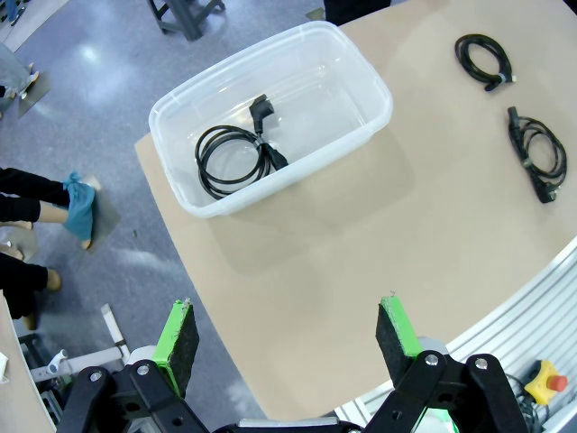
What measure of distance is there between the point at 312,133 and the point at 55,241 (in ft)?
5.978

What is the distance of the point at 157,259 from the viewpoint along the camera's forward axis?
59.35 inches

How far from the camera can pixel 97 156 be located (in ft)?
5.422

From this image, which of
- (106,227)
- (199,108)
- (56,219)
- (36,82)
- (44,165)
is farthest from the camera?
(36,82)

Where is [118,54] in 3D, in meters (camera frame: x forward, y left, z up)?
(1.761, 1.113, 1.123)

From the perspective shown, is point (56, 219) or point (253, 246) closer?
point (253, 246)

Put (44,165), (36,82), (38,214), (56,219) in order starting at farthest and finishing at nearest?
(36,82) → (44,165) → (56,219) → (38,214)

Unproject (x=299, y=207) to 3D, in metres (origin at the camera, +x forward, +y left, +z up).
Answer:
(0.528, -0.021, 0.028)

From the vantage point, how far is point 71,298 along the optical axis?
5.093 feet

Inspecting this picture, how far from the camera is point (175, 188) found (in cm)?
43.2

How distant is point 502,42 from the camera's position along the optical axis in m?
0.522

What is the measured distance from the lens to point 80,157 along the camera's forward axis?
167.4 centimetres

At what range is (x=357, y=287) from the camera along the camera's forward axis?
1.626 ft

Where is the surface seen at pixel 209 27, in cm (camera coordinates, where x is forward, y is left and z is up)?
(168.3, 46.3, 118.2)

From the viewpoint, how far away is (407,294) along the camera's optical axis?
19.00 inches

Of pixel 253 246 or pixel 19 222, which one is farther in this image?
pixel 19 222

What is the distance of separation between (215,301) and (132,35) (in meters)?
2.084

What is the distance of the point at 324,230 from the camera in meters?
0.516

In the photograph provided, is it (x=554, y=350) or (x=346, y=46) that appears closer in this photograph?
(x=346, y=46)

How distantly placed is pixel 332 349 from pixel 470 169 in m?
0.380

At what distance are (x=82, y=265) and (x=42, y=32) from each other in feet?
7.752

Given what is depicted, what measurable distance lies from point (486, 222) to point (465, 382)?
19.12 inches

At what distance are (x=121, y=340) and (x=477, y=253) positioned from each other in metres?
1.601
